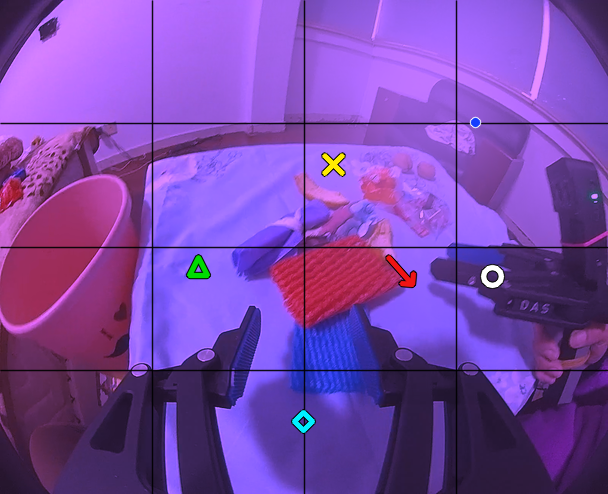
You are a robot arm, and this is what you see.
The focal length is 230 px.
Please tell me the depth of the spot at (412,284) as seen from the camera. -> 8.1 in
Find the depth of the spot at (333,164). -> 13.2 in
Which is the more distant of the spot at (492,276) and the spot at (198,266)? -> the spot at (198,266)
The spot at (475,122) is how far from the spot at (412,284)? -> 61.6 in
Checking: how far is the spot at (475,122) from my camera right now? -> 40.7 in
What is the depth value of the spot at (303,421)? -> 4.6 in
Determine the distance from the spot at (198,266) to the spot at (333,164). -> 9.7 in
